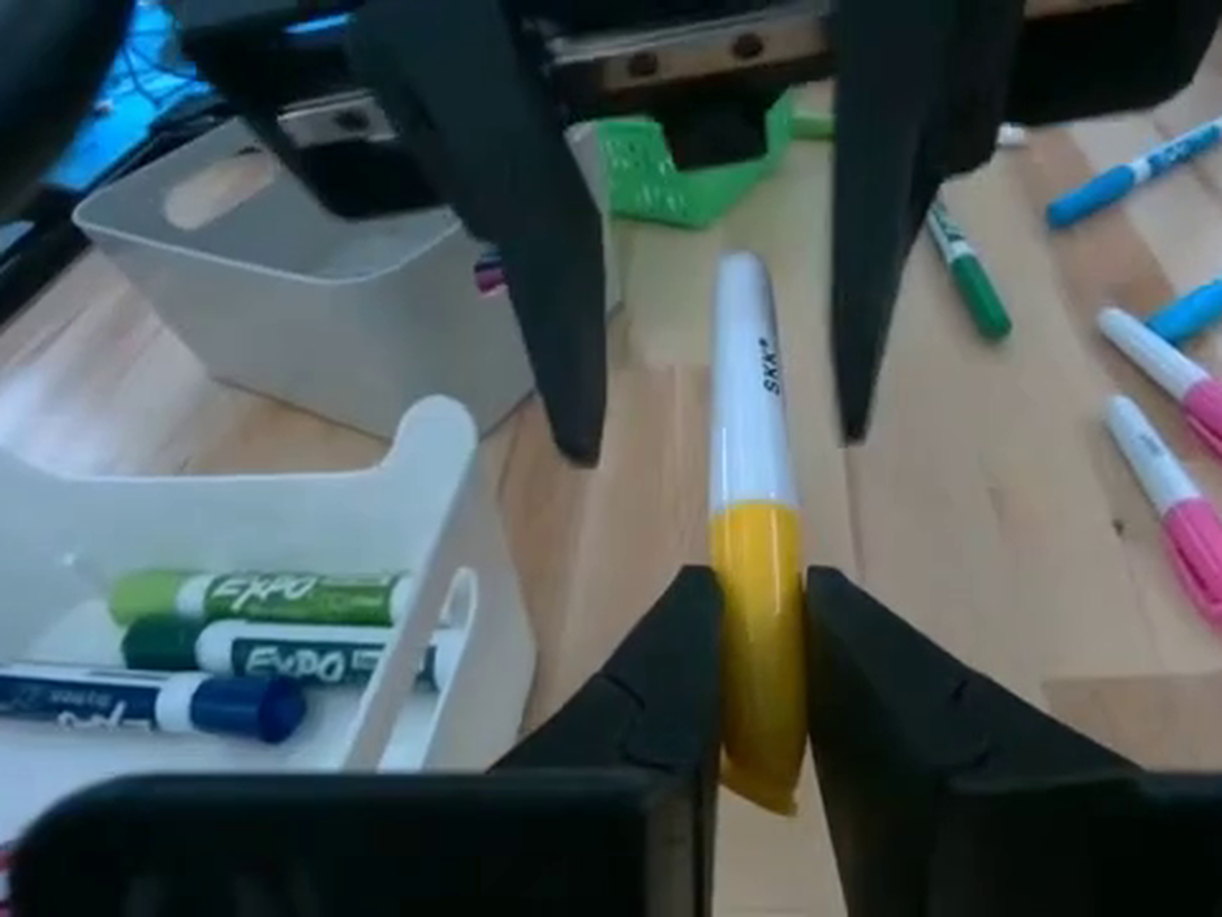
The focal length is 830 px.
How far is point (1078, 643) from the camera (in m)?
0.216
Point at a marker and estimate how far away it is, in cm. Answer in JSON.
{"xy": [1220, 582], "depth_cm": 21.3}
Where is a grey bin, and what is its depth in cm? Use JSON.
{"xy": [332, 314], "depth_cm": 26.3}
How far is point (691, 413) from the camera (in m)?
0.307
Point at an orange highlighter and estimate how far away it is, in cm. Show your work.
Location: (749, 487)
Edge pixels: (710, 535), (799, 531)
Apparent span = sqrt((799 - 710)^2 + (535 - 531)^2) = 89 px
True span ≈ 1.1 cm
Depth = focal length * true span / apparent span = 830 * 1.1 / 89 = 10.3 cm
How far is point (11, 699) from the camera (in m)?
0.236
